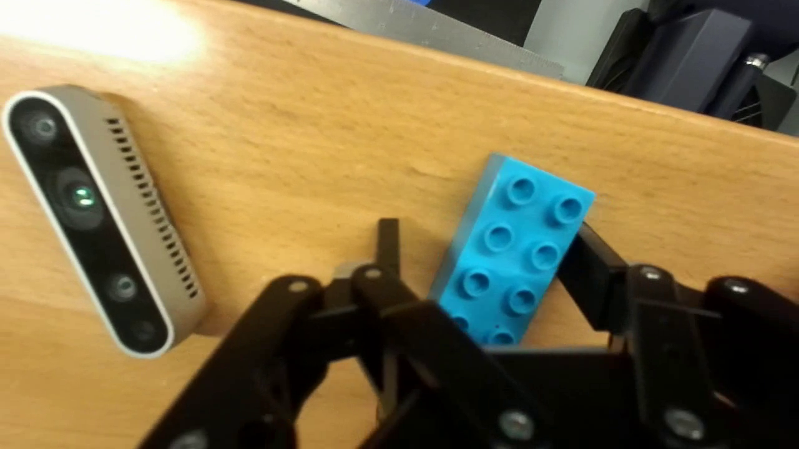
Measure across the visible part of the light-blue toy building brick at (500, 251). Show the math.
Actual size ≈ 3.6 cm
Edge pixels: (456, 231), (554, 276)
Size in the image = √((554 − 456)² + (276 − 231)²) = 108 px
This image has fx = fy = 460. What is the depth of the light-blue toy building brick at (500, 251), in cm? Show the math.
Distance from the camera = focal length × actual size / size in the image = 460 × 3.6 / 108 = 15.3 cm
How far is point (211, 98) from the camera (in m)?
0.152
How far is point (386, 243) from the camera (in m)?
0.143
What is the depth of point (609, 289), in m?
0.132
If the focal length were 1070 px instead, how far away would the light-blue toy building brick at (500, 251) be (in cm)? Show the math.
Distance from the camera = focal length × actual size / size in the image = 1070 × 3.6 / 108 = 35.7 cm
